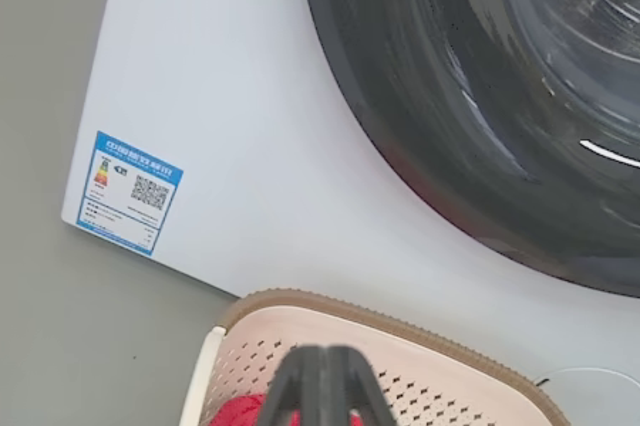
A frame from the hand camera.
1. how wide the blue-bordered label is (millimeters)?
Around 71 mm.
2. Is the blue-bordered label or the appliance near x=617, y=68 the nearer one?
The appliance.
